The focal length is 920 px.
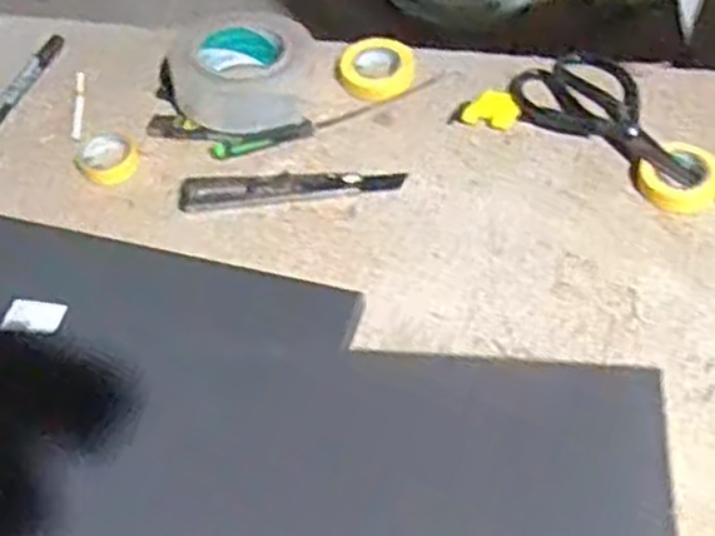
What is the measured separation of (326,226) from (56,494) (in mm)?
288

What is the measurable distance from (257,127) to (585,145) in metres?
0.279

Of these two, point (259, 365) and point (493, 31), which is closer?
point (259, 365)

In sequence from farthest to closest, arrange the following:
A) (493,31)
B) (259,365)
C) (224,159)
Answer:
(493,31), (224,159), (259,365)

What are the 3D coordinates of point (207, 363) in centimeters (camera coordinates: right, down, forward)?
(-10.2, 6.5, 62.4)

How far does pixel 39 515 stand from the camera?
0.577m

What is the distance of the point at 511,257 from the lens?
0.708 metres

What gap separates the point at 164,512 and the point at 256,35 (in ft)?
1.408

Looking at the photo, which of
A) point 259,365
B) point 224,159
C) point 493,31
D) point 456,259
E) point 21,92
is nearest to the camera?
point 259,365

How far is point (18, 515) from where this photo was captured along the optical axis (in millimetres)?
576

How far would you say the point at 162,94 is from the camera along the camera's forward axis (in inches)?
32.29

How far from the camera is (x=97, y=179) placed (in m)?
0.791

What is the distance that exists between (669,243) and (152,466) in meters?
0.414

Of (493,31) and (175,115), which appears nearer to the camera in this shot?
(175,115)

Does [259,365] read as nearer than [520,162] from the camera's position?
Yes

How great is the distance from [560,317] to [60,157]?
0.454 meters

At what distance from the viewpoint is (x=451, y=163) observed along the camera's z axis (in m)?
0.768

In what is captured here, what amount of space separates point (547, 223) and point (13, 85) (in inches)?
19.95

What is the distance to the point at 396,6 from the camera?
2.298m

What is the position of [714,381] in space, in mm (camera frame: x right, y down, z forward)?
(246, 78, 628)

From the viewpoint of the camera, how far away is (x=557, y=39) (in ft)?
7.444

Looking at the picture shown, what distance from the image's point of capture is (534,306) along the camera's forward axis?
2.232ft

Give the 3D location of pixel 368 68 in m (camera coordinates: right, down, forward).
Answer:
(0.010, -0.180, 0.829)
